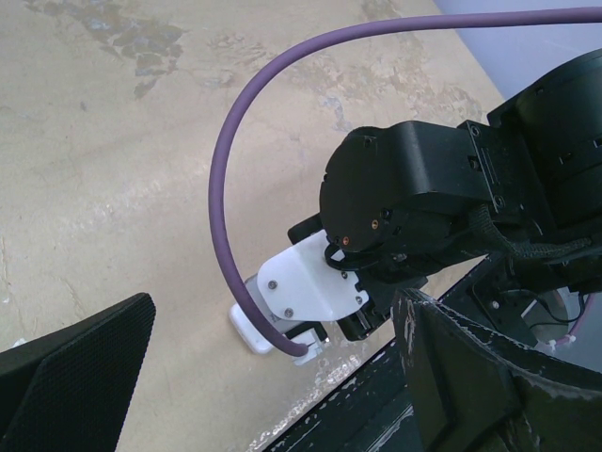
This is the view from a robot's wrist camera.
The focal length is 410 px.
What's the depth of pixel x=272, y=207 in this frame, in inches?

17.4 in

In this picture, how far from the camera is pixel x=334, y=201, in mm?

208 mm

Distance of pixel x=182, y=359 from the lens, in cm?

35.4 cm

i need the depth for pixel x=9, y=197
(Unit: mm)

345 mm

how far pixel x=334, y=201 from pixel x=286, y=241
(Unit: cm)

23.0 cm

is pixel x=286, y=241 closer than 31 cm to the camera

no

